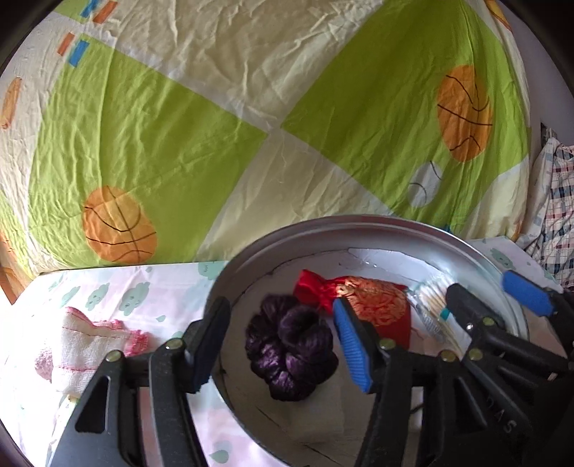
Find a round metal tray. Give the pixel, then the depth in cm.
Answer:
(323, 225), 26.2 cm

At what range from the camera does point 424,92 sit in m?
0.192

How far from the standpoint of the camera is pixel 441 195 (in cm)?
26.1

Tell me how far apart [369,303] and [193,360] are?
0.484 feet

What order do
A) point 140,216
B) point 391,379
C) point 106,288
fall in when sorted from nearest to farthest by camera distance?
point 391,379 → point 140,216 → point 106,288

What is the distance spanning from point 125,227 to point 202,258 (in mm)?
129

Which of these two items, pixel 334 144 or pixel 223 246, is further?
pixel 223 246

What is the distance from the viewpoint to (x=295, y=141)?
22.9cm

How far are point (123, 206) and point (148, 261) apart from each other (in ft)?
0.353

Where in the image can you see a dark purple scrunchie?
[291,354]

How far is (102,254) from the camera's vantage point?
0.284m

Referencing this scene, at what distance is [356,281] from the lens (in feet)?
0.635

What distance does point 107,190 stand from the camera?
0.220m

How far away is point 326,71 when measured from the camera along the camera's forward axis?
17.6cm

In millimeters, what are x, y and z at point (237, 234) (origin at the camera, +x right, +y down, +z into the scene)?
(-59, -15, 299)

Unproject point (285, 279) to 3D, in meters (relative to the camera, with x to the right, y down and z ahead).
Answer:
(0.005, 0.038, 0.246)

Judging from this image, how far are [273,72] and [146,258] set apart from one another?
318 mm

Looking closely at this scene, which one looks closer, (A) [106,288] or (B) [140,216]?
(B) [140,216]

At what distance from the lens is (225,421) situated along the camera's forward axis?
123 mm
